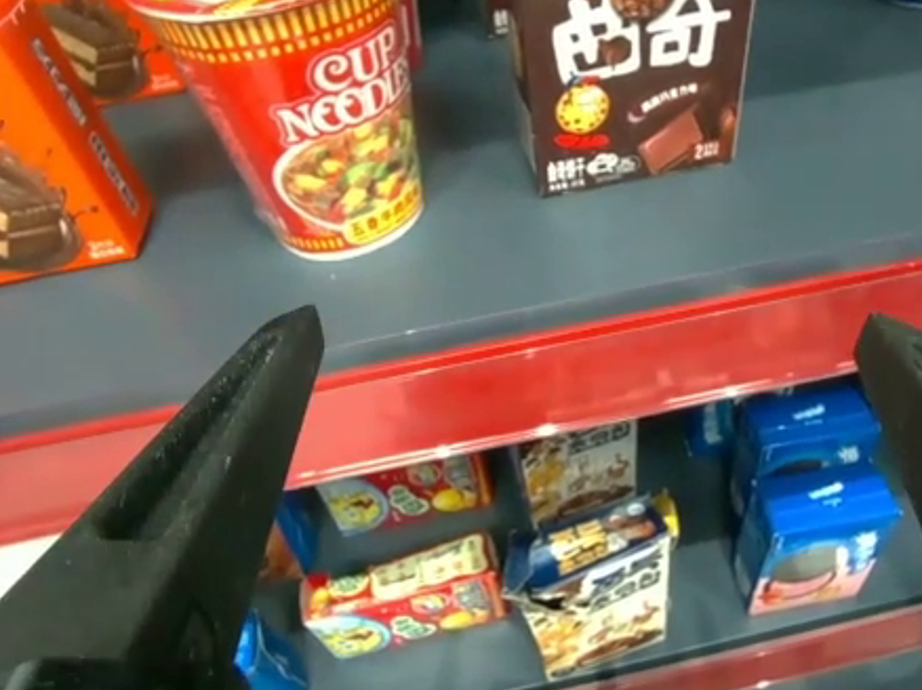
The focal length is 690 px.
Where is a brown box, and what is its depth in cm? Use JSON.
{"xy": [630, 51], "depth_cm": 26.3}
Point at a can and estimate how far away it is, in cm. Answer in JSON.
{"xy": [289, 51], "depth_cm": 20.6}
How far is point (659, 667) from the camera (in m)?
0.578
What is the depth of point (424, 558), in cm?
55.4
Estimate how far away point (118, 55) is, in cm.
38.8
